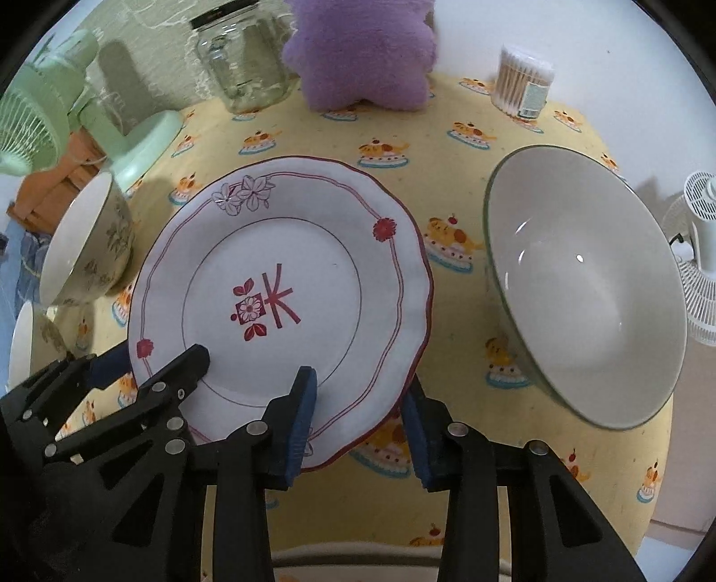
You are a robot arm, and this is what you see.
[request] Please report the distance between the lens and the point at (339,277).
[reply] 15 cm.
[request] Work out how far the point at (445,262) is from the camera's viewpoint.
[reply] 15 cm.
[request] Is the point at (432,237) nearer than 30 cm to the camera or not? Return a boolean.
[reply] True
